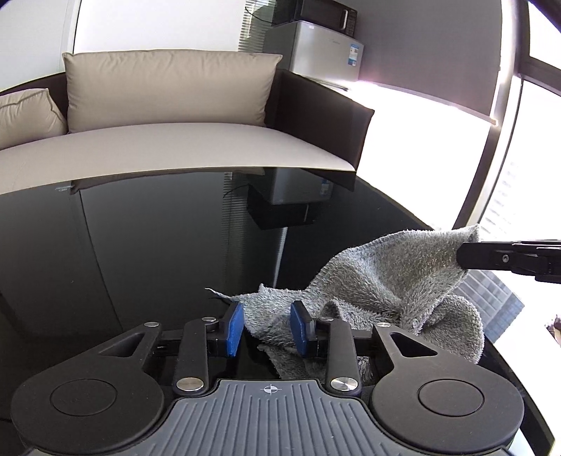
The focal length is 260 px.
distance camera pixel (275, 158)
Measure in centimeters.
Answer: 65.7 cm
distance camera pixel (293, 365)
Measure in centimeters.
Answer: 14.3 cm
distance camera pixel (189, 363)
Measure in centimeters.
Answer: 7.0 cm
